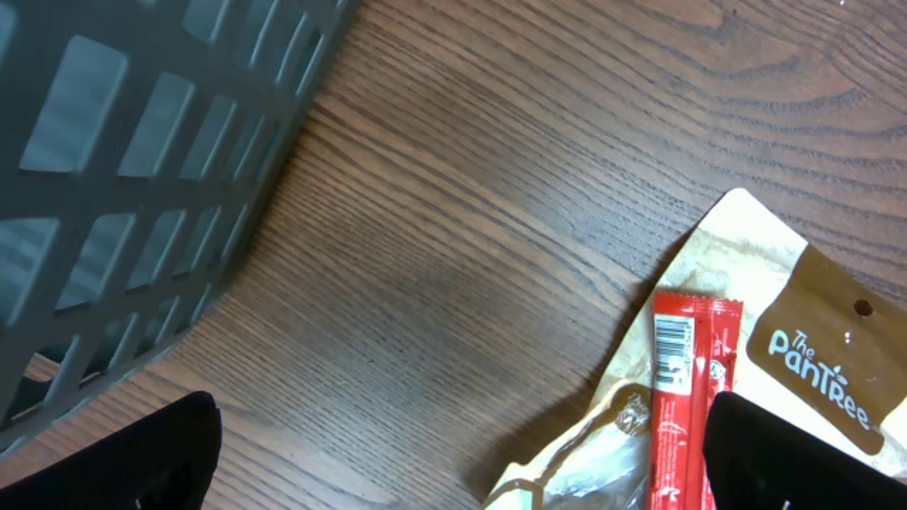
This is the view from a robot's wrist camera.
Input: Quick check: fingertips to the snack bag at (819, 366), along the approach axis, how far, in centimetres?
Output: 8.5 centimetres forward.
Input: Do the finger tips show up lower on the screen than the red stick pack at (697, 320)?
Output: Yep.
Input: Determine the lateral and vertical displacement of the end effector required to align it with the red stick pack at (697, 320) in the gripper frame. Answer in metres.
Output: It's 0.103 metres to the right and 0.037 metres down.
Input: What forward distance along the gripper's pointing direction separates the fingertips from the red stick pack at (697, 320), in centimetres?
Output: 9.1 centimetres from the fingertips.
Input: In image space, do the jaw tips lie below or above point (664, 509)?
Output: The jaw tips appear above point (664, 509) in the camera image.
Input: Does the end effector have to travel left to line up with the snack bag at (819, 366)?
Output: Nope.
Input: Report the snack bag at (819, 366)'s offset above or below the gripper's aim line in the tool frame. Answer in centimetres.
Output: The up/down move of the end effector in its own frame that lines it up with the snack bag at (819, 366) is 5.7 centimetres down.
